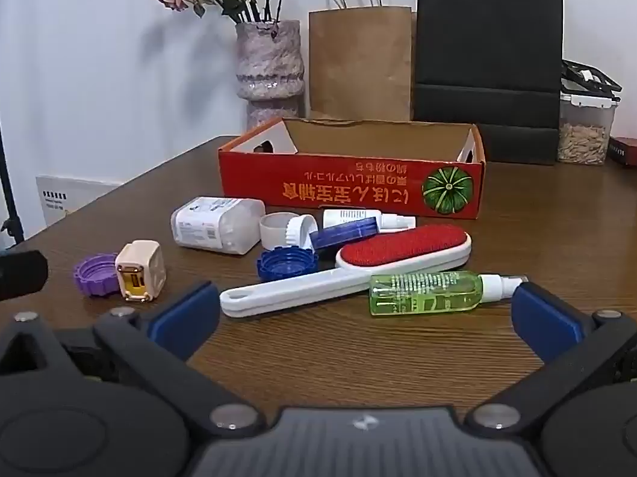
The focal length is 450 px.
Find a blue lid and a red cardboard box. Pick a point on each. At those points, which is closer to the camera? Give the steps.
Blue lid: pixel (286, 264), depth ≈ 38.9 cm
Red cardboard box: pixel (351, 187), depth ≈ 52.6 cm
Depths: 38.9 < 52.6
Closer to the camera: blue lid
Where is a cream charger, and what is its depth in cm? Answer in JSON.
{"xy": [141, 270], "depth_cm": 33.3}
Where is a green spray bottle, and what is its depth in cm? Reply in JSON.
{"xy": [439, 291], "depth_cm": 33.0}
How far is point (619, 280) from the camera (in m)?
0.373
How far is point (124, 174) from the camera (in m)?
1.080
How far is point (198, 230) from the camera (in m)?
0.419
